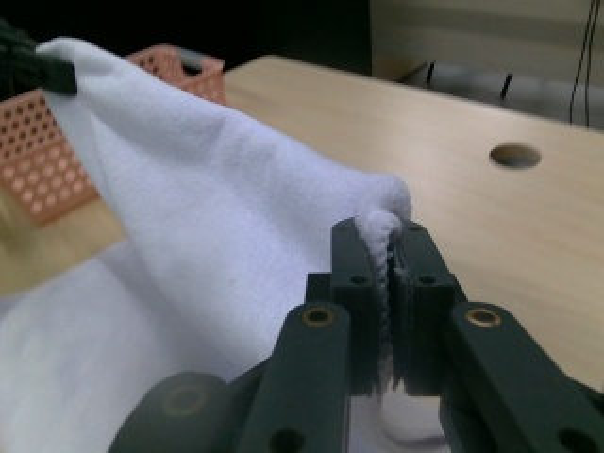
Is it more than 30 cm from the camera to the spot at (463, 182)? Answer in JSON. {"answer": true}
